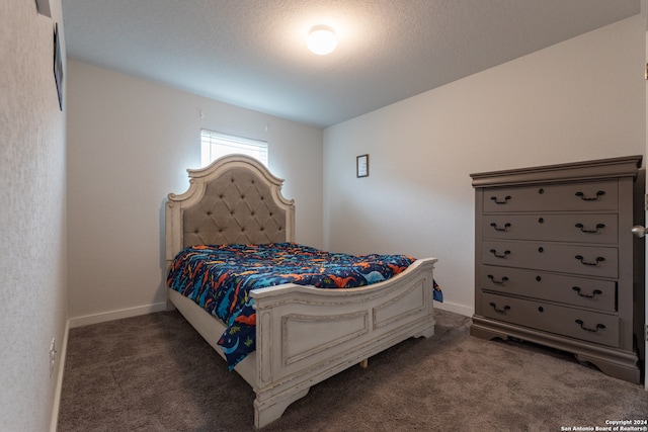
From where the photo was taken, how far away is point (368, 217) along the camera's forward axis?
12.7ft

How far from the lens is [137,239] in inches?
114

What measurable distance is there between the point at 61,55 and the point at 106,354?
2024 mm

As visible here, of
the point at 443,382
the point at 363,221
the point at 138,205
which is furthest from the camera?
the point at 363,221

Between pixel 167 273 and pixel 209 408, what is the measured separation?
1.81m

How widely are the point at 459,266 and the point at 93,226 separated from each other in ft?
11.8

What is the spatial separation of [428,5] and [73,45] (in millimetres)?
2794

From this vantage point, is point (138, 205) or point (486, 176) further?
point (138, 205)

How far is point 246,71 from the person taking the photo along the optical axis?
2.75 metres

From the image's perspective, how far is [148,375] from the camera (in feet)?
5.86

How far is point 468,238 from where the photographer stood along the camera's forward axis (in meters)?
2.88

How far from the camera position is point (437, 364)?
6.26 ft

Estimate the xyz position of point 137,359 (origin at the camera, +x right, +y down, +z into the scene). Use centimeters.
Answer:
(-130, 100, 199)

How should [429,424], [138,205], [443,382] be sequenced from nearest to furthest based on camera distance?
[429,424], [443,382], [138,205]

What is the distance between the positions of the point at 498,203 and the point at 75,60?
3.90 metres

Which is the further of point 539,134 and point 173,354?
point 539,134

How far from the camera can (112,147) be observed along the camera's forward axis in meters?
2.79

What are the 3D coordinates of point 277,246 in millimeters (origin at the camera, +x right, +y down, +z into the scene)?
(-542, 357, 3361)

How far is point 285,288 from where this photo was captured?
1394 mm

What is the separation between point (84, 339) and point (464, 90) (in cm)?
411

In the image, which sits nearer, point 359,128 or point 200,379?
point 200,379

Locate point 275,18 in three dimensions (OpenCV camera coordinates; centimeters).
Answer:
(-34, -140, 203)

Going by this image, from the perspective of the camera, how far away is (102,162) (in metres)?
2.74
